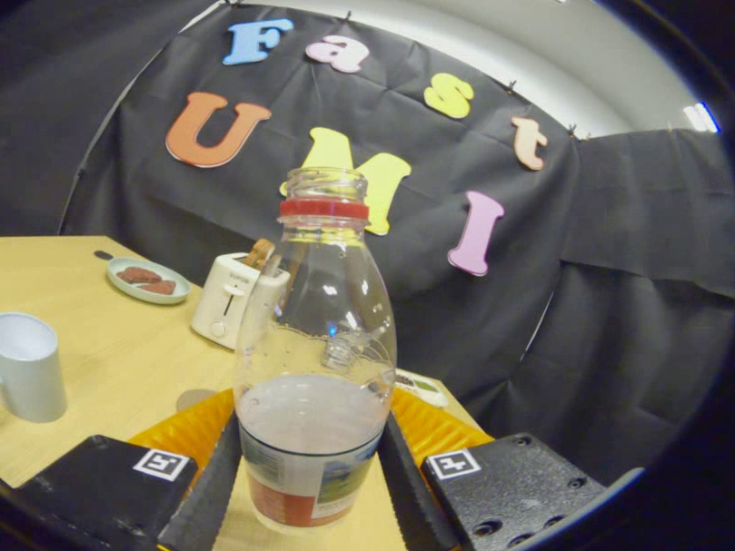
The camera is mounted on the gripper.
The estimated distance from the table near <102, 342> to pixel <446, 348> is 902 millimeters.
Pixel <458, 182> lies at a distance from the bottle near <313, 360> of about 963 millimeters.
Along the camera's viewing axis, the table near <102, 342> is 270 millimeters out.
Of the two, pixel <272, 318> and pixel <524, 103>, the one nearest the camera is pixel <272, 318>.
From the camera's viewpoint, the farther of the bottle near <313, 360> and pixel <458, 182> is pixel <458, 182>.
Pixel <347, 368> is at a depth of 89 millimeters.
